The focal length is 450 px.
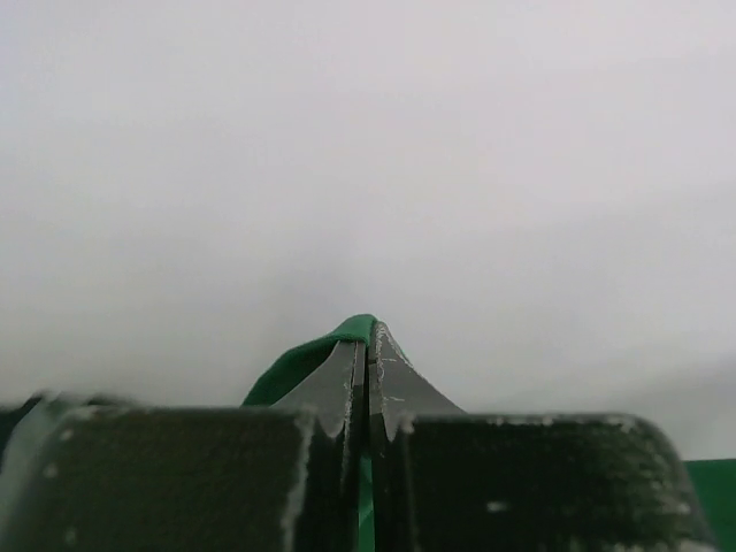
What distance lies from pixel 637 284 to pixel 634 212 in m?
0.076

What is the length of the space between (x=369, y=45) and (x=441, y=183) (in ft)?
0.396

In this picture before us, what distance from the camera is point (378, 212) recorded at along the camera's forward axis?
1.296ft

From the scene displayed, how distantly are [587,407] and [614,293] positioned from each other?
151 mm

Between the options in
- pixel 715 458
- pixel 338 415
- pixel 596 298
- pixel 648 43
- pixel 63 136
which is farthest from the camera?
pixel 715 458

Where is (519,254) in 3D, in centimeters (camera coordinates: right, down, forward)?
(13.5, -2.3, 41.1)

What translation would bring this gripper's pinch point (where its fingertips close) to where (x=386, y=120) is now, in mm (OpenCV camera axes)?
(14, -144, 206)

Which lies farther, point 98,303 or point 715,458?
point 715,458

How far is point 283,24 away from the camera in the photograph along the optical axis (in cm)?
32.4

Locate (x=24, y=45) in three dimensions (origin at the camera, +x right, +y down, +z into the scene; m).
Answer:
(-0.260, -0.175, 0.334)

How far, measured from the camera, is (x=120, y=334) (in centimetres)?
48.3

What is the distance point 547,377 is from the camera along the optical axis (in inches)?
19.02

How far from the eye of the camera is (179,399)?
1.751 feet

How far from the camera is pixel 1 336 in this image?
1.617 feet

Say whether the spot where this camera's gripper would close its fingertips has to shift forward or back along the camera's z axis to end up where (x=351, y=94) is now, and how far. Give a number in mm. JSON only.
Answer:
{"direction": "forward", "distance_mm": 198}

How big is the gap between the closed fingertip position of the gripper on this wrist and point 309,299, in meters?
0.302

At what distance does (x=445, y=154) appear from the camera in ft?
1.208

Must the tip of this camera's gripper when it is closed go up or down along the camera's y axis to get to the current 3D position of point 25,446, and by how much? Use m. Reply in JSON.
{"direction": "down", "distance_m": 0.149}

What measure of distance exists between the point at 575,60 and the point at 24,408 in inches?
26.12

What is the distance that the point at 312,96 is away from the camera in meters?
0.348

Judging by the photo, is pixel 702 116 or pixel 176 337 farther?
pixel 176 337

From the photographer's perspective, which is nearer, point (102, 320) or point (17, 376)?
point (102, 320)

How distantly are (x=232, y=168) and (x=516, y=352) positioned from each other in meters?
0.330

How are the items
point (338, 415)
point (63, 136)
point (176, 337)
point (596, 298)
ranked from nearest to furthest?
point (338, 415) < point (63, 136) < point (596, 298) < point (176, 337)

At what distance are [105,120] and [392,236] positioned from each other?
0.841 feet

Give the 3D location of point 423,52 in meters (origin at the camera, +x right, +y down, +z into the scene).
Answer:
(0.038, -0.169, 0.332)

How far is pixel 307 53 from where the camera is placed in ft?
1.094
